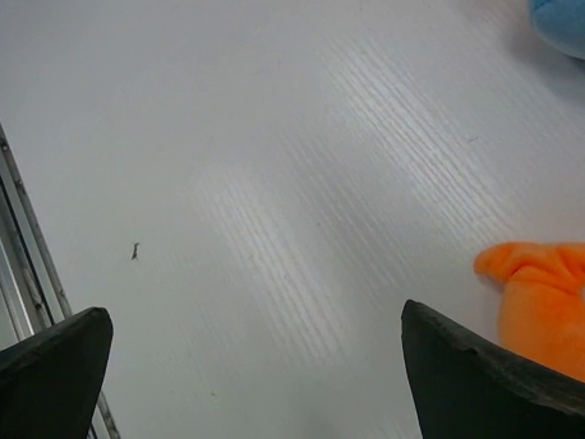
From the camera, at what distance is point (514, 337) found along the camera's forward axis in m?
0.215

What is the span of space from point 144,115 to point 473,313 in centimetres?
26.1

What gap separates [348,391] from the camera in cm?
26.9

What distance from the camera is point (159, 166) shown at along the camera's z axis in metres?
0.356

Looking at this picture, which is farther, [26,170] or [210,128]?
[26,170]

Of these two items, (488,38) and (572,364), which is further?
(488,38)

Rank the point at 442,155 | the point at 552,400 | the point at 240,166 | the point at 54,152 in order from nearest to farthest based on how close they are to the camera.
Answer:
the point at 552,400 → the point at 442,155 → the point at 240,166 → the point at 54,152

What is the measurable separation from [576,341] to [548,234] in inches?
2.58

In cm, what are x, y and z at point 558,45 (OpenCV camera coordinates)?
(11.8, -7.7, 23.3)

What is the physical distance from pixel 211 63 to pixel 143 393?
0.229 meters

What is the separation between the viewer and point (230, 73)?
1.137ft

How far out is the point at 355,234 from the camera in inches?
11.28

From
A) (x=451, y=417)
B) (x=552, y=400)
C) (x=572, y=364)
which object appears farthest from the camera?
(x=572, y=364)

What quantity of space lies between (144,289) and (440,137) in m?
0.211

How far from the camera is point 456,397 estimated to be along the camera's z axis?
0.340ft

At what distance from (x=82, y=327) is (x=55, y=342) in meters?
0.015

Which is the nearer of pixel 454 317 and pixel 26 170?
pixel 454 317

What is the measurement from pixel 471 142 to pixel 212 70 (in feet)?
0.595

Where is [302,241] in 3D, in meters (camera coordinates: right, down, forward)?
(0.005, 0.013, 0.299)

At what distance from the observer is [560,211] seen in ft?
0.813

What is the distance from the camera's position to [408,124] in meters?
0.288

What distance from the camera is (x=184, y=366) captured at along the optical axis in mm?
314

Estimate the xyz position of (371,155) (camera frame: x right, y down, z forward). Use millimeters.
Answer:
(44, -36, 293)
